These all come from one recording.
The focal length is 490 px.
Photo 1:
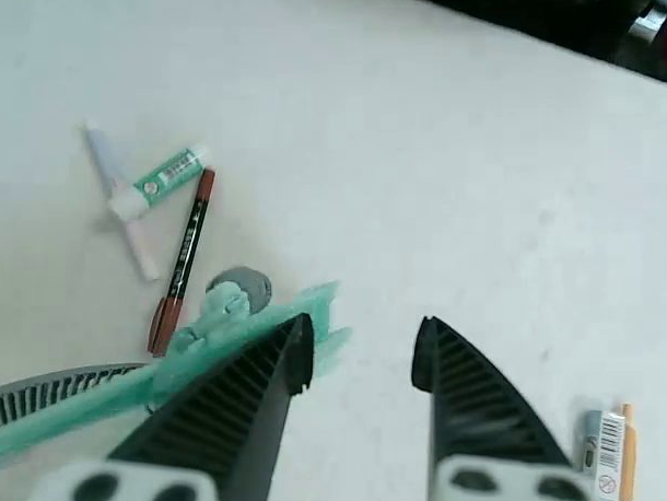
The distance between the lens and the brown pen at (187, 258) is 34.5 cm.
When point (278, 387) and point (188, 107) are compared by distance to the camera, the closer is point (278, 387).
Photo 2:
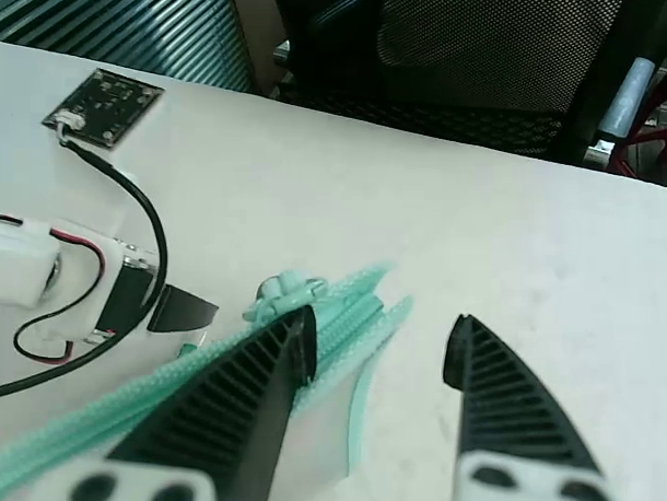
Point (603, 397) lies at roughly 27.3 cm from the camera.
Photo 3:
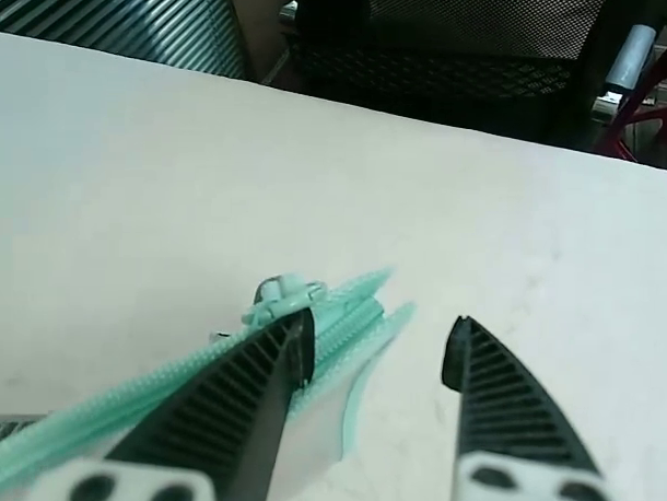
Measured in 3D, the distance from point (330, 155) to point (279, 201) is 5.8 cm.
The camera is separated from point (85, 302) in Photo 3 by 32.9 cm.
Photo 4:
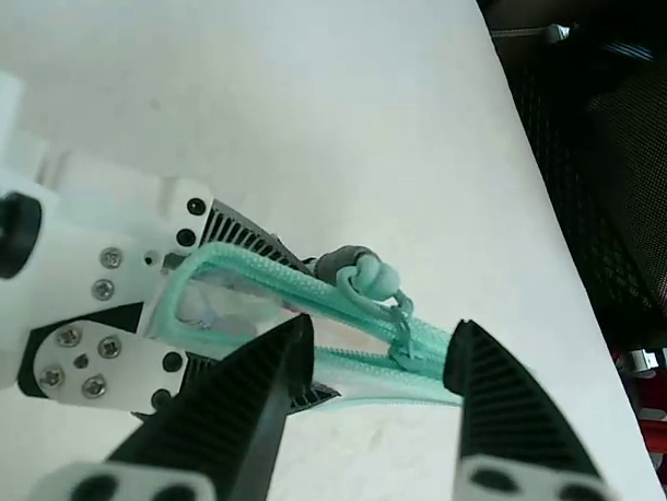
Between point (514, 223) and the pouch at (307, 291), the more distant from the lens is point (514, 223).
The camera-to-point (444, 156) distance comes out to 41.6 cm.
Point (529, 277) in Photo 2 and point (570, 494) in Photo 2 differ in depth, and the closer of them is point (570, 494) in Photo 2.
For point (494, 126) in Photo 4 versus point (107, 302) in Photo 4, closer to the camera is point (107, 302) in Photo 4.
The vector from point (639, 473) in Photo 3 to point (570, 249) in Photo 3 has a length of 14.6 cm.
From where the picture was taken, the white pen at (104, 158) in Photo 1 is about 36.4 cm away.
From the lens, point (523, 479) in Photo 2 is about 7.6 cm away.
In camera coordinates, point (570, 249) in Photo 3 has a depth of 34.8 cm.
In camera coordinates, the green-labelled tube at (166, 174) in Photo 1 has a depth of 35.5 cm.
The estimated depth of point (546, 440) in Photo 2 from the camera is 8.6 cm.
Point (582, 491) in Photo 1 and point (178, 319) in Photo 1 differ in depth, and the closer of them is point (582, 491) in Photo 1.
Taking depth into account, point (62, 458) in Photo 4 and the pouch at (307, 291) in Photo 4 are 21.6 cm apart.
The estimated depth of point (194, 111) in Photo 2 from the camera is 36.2 cm.
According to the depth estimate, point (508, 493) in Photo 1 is 7.4 cm from the camera.
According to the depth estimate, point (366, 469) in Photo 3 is 27.8 cm from the camera.
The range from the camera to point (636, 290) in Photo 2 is 30.2 cm.
